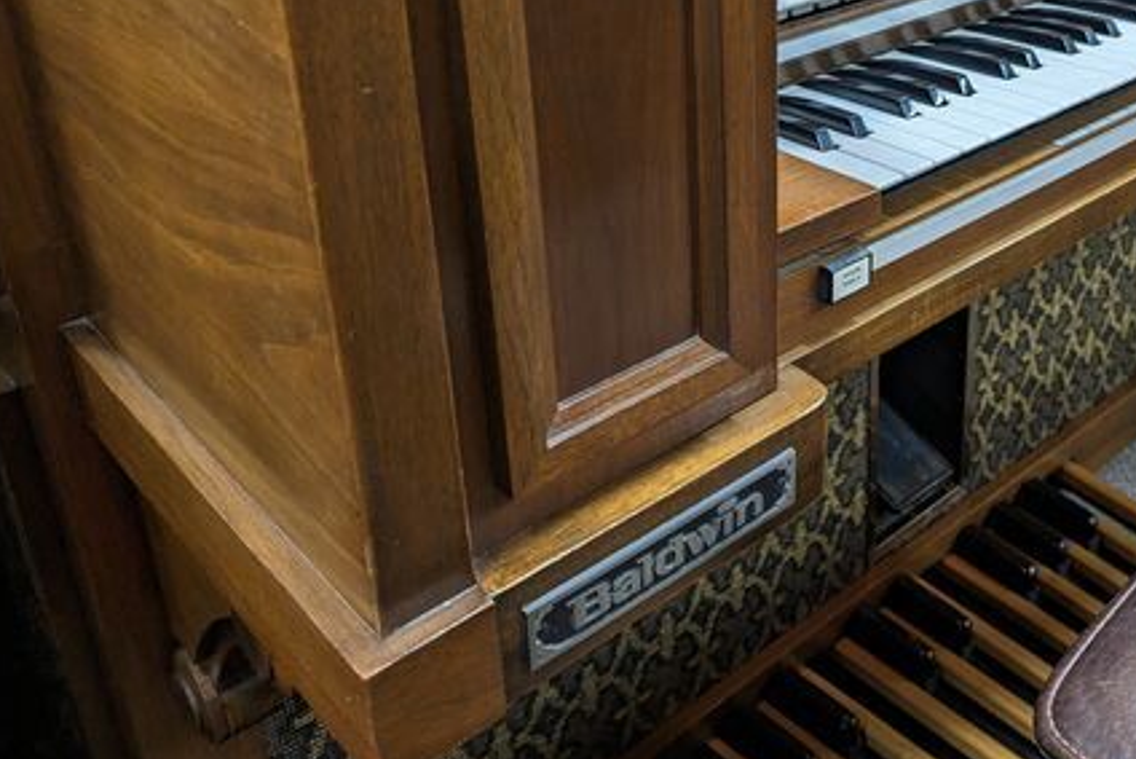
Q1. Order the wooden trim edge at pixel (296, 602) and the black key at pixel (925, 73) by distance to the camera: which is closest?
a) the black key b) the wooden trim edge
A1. b

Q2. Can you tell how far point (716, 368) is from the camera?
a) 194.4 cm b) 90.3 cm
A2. b

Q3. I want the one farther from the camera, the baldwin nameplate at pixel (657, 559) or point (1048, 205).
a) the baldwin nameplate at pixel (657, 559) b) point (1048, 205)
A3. b

